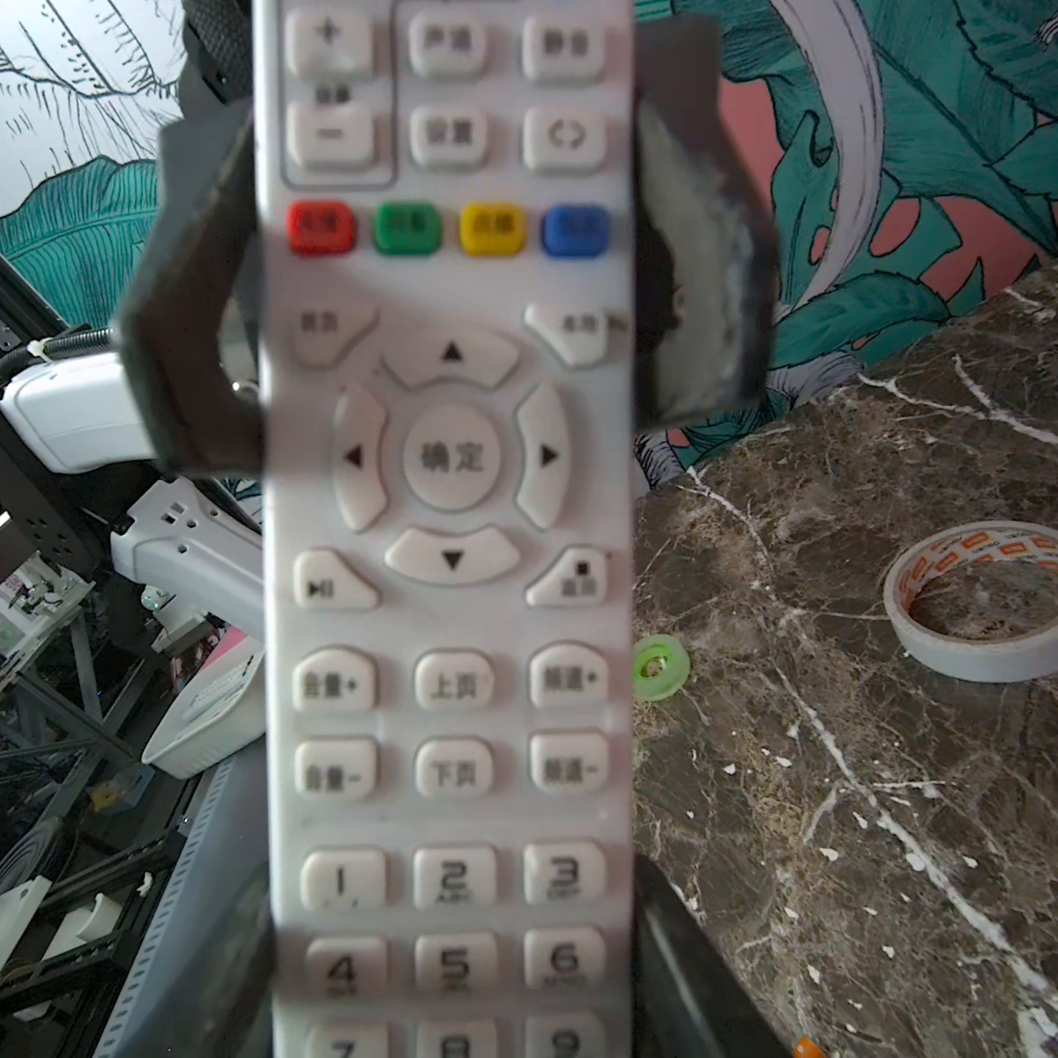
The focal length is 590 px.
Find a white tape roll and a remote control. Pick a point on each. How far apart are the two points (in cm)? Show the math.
White tape roll: at (1017, 659), depth ≈ 29.9 cm
Remote control: at (441, 119), depth ≈ 7.8 cm
Offset in the image plane ≈ 30.6 cm
Depth offset = 29.9 − 7.8 = 22.1 cm
Total distance = √(offset in the image plane² + depth offset²) = √(30.6² + 22.1²) = 37.7 cm
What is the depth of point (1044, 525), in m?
0.351
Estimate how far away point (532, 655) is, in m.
0.077
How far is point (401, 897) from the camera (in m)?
0.076
